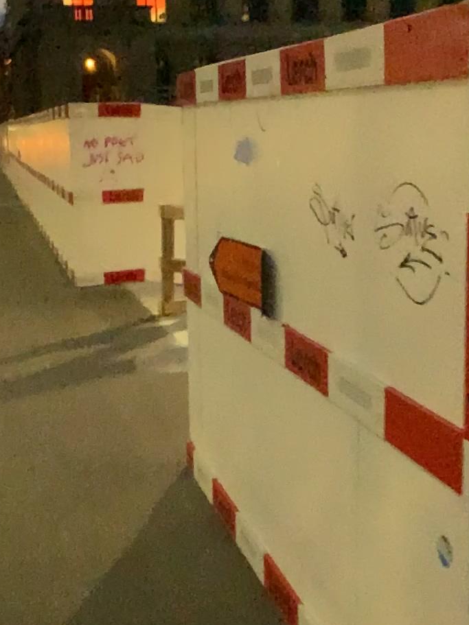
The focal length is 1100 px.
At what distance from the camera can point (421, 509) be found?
277cm

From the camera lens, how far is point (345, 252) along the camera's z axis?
3.26 m

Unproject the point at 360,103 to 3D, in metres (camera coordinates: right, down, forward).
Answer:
(0.35, -0.58, 3.08)

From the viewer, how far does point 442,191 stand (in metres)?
2.57

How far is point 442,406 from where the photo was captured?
264 centimetres

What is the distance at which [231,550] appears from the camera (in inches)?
186

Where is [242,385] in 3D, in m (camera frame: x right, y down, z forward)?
(0.03, 0.31, 4.59)

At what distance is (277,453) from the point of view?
13.5ft

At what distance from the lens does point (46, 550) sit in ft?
15.7

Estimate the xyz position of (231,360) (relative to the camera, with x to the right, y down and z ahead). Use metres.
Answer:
(-0.01, 0.21, 4.71)

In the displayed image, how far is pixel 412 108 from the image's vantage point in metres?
2.71

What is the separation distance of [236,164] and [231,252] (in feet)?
1.25

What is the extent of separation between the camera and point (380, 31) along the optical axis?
107 inches
